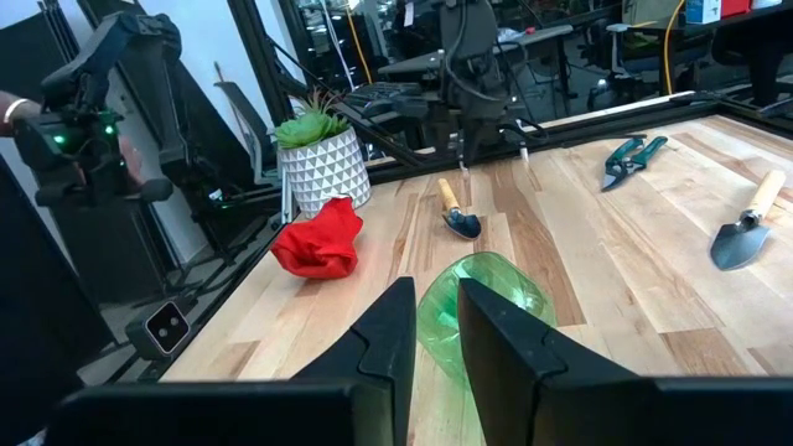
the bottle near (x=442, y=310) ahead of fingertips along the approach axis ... 5.5 in
